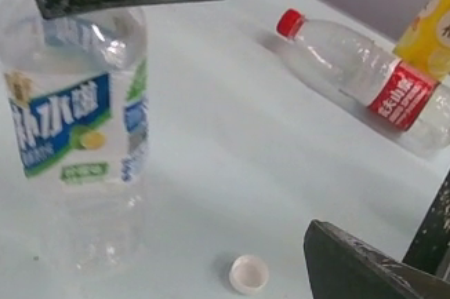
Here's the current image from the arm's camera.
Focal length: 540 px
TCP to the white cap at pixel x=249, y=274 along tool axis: 14.3 centimeters.
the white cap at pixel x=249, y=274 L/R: Right.
